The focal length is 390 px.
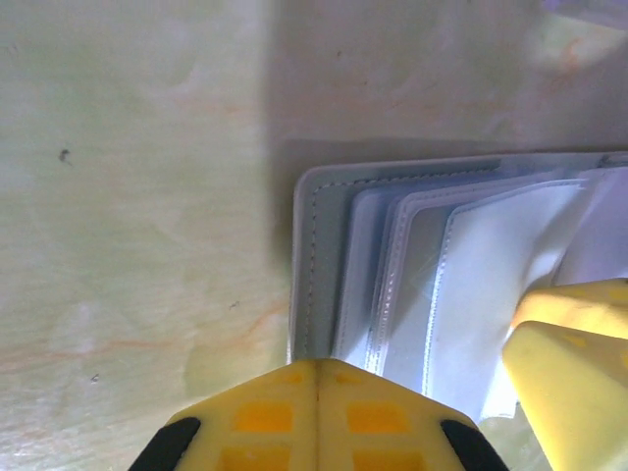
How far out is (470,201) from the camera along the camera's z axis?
96 millimetres

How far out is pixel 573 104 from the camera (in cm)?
10.8

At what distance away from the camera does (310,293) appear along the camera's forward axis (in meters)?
0.090

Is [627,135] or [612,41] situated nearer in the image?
[612,41]

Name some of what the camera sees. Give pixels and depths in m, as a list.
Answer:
- card holder (324, 255): 0.088 m

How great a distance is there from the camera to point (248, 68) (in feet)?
0.223

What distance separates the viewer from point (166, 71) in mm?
63

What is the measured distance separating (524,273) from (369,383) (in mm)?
71

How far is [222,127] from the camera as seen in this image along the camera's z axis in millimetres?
70

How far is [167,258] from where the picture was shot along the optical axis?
0.247 feet

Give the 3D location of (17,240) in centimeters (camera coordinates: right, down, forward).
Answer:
(-4.9, 0.1, 6.3)

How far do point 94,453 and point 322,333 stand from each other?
0.058 m

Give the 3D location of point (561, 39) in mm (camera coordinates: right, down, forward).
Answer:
(63, -50, 97)

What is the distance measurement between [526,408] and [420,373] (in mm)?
28

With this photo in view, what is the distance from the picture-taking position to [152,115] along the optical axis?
0.211 feet

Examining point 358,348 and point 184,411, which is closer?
point 184,411

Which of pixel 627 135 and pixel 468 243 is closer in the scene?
pixel 468 243
